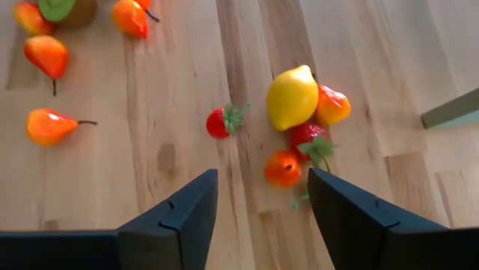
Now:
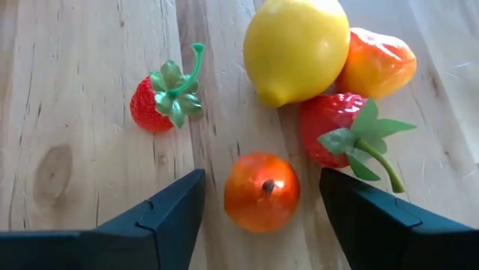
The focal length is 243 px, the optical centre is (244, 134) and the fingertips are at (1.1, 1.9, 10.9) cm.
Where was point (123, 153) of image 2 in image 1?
[201, 148]
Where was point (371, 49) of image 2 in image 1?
[328, 100]
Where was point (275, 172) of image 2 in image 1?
[290, 161]
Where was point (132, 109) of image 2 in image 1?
[207, 126]
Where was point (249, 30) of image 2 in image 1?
[270, 90]
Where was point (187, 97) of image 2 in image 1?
[236, 120]
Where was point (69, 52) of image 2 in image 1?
[167, 92]
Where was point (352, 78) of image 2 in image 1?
[320, 114]
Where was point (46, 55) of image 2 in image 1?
[154, 93]
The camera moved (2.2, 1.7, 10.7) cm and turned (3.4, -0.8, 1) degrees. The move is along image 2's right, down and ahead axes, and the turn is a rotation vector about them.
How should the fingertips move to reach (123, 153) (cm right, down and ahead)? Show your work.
In image 1: (201, 148)
Lens distortion: small
Corrected for the turn = (201, 148) rotated by (-3.4, 0.8, -1) degrees = (205, 163)
Disparity in x = 205 - 123 = 82 px
Pixels from centre = 205 - 244 = -39 px
Depth = (focal length · move right - pixels from centre · move ahead) / disparity = (243 · 2.2 - (-39) · 10.7) / 82 = (534.6 - (-417.3)) / 82 = 951.9 / 82 = 11.6 cm
Right of the camera = (x - centre x) · depth / focal length = (123 - 244) · 11.6 / 243 = -5.8 cm
Down from the camera = (y - centre y) · depth / focal length = (153 - 134) · 11.6 / 243 = 0.9 cm
From the fingertips = (right, down, depth) - fingertips = (-5.8, 0.9, 11.6) - (1.1, 1.9, 10.9) = (-6.9, -1.0, 0.7) cm
Would closing now pinch that exact spot? no
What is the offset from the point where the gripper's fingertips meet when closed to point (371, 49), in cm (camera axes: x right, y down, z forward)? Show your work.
In image 1: (328, 100)
Lens distortion: small
Corrected for the turn = (328, 100) rotated by (-3.4, 0.8, -1) degrees = (331, 113)
Disparity in y = 113 - 49 = 64 px
Pixels from centre = 113 - 134 = -21 px
Depth = (focal length · move down - pixels from centre · move ahead) / disparity = (243 · 1.7 - (-21) · 10.7) / 64 = (413.1 - (-224.7)) / 64 = 637.8 / 64 = 10.0 cm
Right of the camera = (x - centre x) · depth / focal length = (371 - 244) · 10.0 / 243 = 5.2 cm
Down from the camera = (y - centre y) · depth / focal length = (49 - 134) · 10.0 / 243 = -3.5 cm
From the fingertips = (right, down, depth) - fingertips = (5.2, -3.5, 10.0) - (1.1, 1.9, 10.9) = (4.1, -5.4, -0.9) cm
Would closing now pinch that exact spot? no
